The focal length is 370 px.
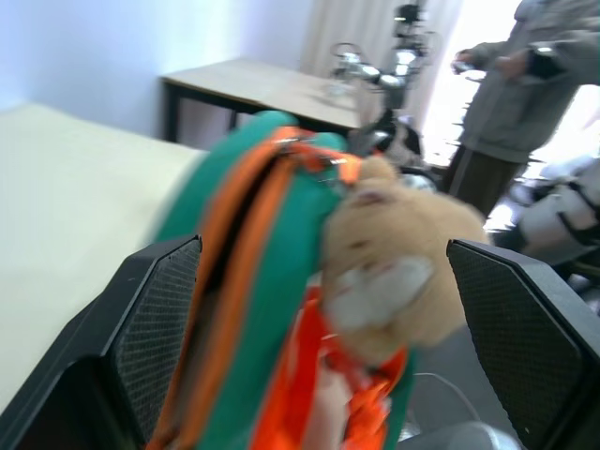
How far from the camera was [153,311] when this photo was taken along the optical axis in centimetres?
7.1

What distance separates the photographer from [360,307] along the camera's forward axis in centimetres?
16.6

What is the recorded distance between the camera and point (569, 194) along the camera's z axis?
37.3 centimetres

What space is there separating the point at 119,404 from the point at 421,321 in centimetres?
12.7

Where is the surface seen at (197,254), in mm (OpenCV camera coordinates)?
(-28, 8, 101)

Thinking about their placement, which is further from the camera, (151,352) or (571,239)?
(571,239)

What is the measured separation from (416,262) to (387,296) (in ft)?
0.06

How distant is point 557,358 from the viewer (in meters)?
0.06

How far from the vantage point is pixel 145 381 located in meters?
0.07

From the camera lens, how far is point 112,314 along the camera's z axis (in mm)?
63

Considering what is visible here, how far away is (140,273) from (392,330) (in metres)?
0.12

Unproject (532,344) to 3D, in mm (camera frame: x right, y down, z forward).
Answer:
(43, 22, 68)

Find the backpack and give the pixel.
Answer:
(247, 273)

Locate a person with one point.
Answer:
(526, 84)

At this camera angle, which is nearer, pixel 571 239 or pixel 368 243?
pixel 368 243

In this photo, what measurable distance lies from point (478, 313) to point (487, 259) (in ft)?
0.05

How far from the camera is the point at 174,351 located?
8.2cm

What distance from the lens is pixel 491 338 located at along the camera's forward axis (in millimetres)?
82

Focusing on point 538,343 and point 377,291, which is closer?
point 538,343
